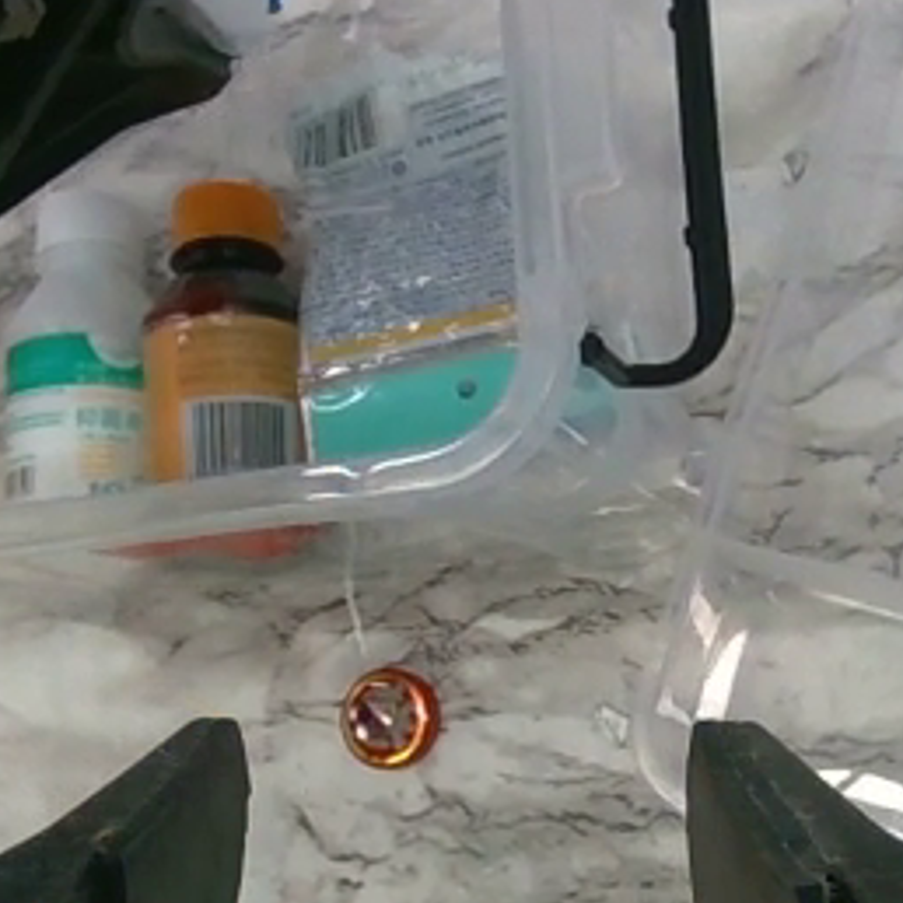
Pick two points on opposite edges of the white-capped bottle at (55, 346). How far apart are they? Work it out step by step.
Real size ≈ 3.5 cm
Edges: (5, 346), (138, 346)
Size in the image = 138 - 5 = 133 px
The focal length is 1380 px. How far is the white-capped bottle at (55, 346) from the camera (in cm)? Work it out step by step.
Distance from the camera = focal length · real size / size in the image = 1380 · 3.5 / 133 = 36.3 cm
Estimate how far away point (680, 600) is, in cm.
33.7
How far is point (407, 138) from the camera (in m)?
0.33
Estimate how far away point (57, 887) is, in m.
0.10
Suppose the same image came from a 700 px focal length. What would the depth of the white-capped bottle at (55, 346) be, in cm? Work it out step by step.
Distance from the camera = focal length · real size / size in the image = 700 · 3.5 / 133 = 18.4 cm
